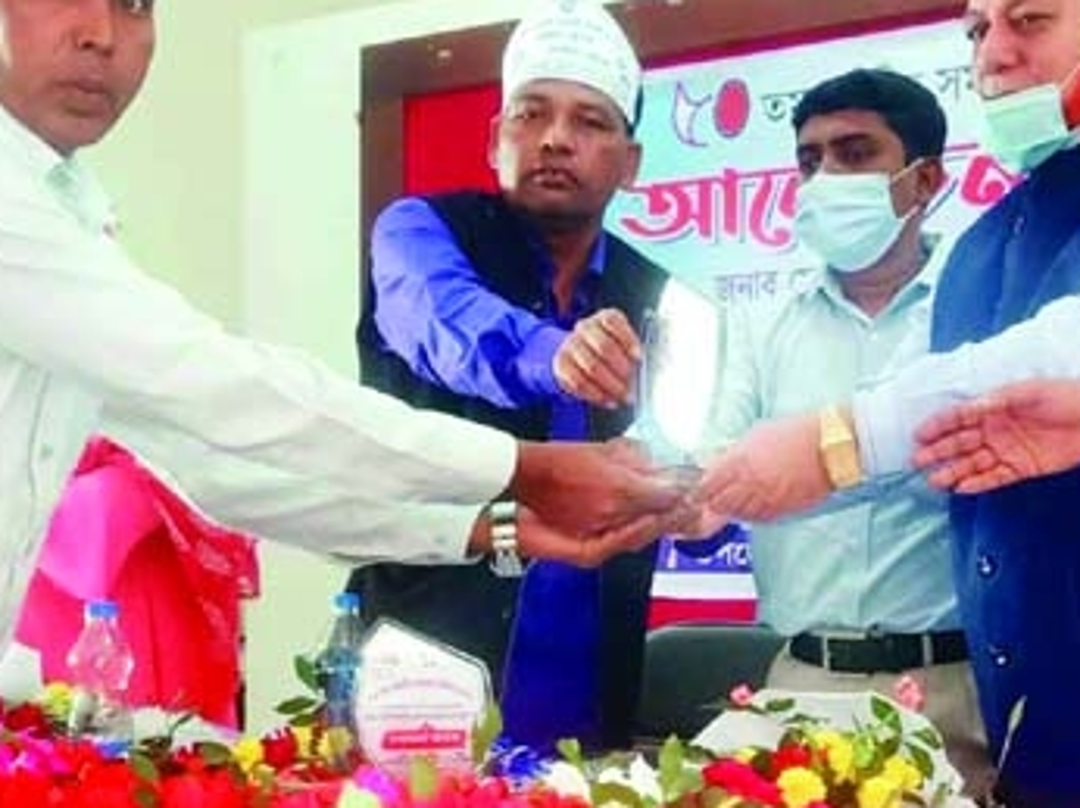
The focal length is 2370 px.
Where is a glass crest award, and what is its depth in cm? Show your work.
Location: (678, 379)
Endpoints: (669, 469), (685, 285)
Span in pixels = √((685 - 669)² + (469 - 285)²) = 185 px
Actual span ≈ 17.6 cm
Depth = focal length × actual span / span in pixels = 2370 × 17.6 / 185 = 225.5 cm
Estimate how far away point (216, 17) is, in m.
2.765
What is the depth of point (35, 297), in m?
1.889
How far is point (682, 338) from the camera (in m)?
2.274
